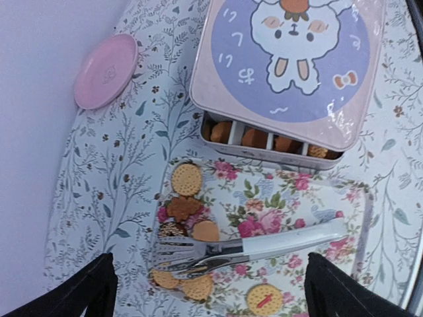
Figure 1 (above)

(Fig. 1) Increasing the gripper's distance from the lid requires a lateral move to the left.
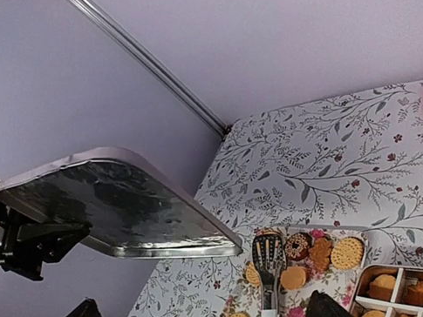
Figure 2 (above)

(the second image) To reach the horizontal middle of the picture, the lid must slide right.
